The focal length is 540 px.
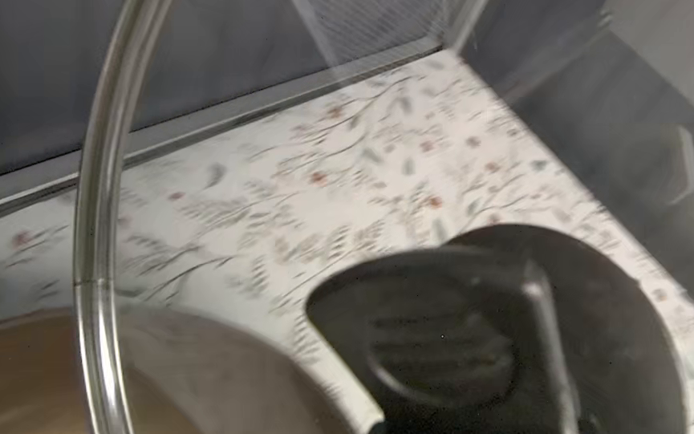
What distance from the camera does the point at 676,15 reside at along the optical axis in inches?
20.90

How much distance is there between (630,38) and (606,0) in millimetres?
53

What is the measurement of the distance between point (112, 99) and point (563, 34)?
0.643m

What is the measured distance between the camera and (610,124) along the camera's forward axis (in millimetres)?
650

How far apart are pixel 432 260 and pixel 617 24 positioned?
2.129 ft

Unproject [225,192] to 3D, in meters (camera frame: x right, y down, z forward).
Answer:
(-0.100, -0.024, 0.521)

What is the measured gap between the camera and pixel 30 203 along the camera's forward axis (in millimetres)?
473

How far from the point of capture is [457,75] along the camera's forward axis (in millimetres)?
722

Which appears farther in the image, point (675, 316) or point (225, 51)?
point (675, 316)

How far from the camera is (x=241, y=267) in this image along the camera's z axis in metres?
0.488

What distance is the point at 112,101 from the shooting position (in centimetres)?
13.8

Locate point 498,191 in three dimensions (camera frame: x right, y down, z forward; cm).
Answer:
(18.3, -2.8, 62.7)

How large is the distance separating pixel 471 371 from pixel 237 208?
1.497ft

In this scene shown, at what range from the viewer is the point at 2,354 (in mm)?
342

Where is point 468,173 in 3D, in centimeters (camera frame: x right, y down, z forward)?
(14.6, -4.8, 62.7)

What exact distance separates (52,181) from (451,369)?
1.561ft

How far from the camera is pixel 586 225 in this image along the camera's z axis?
25.28 inches

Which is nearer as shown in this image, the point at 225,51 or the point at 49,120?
the point at 49,120

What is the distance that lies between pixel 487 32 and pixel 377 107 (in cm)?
23.2

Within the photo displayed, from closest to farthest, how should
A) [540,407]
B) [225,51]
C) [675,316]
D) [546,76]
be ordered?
[540,407] < [225,51] < [675,316] < [546,76]

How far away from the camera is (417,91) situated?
0.680m

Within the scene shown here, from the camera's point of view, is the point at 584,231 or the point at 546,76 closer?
the point at 584,231

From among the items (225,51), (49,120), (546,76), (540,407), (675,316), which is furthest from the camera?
(546,76)
